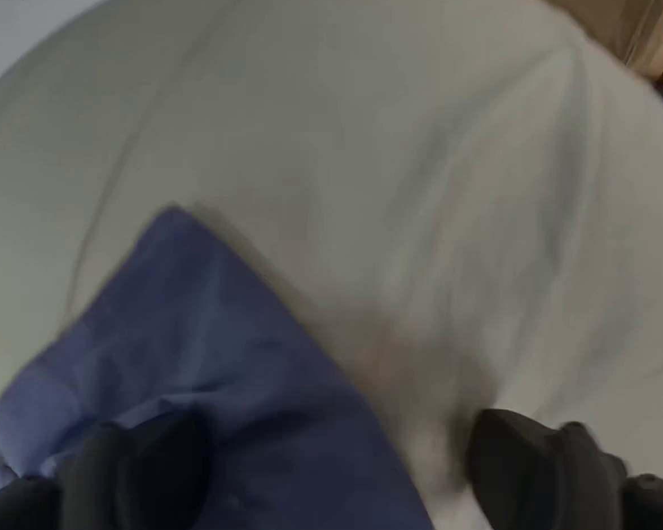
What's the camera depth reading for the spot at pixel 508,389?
92 millimetres.
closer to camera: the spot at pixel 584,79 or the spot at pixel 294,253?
The spot at pixel 294,253.
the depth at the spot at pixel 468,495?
80 millimetres.
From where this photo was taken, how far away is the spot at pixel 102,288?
121 millimetres.
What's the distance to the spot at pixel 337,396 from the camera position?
94 millimetres.
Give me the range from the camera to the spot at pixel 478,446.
84 millimetres.
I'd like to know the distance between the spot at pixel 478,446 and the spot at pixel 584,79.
235 millimetres.
